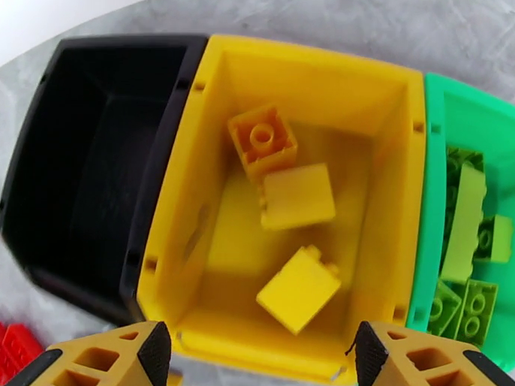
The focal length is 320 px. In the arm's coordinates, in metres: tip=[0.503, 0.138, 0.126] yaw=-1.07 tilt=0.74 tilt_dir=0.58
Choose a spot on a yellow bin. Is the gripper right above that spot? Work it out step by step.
Yellow bin: pixel (311, 64)
Spot straight below the gripper: (275, 306)
Error right in the picture ≈ 0.023 m
Error up in the picture ≈ 0.122 m
Picture right, in the arm's axes = (cos(yaw), sin(yaw)) = (cos(-1.07), sin(-1.07)) = (0.480, -0.877)
Picture up, in the arm's axes = (-sin(yaw), cos(yaw)) = (0.877, 0.480)
Move = error right × picture right + error up × picture up = 0.023 × (0.480, -0.877) + 0.122 × (0.877, 0.480) = (0.118, 0.038) m
Goal = tip + move = (0.503, 0.138) + (0.118, 0.038) = (0.621, 0.176) m
Distance to move = √(0.118² + 0.038²) = 0.124 m
Lined up (within 0.02 m)? 0.124 ≥ 0.02, so no
